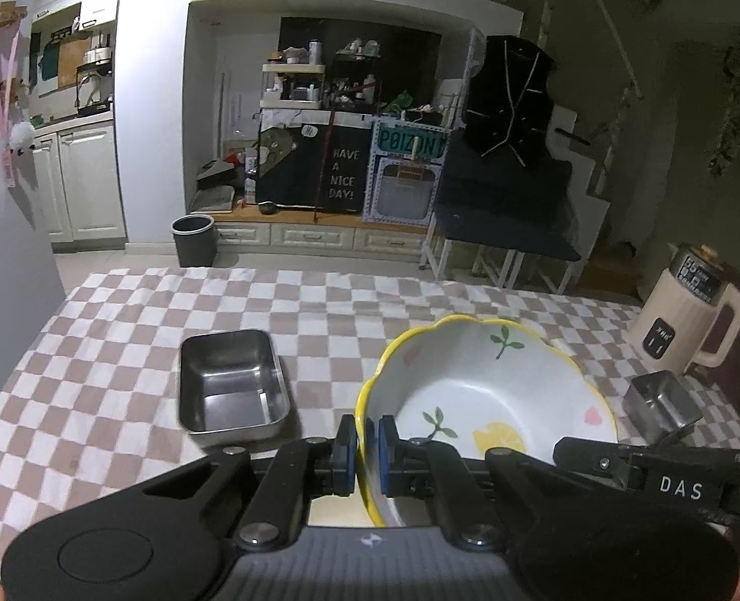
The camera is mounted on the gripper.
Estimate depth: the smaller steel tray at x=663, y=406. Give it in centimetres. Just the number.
44.8
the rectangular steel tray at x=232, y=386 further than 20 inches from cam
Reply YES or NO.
NO.
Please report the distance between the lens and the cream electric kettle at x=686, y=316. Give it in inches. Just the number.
18.4
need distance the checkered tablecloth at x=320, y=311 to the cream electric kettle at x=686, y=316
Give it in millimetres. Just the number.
603
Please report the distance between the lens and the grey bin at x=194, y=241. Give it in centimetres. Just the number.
183.5
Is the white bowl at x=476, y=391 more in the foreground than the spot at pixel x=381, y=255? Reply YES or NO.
YES.
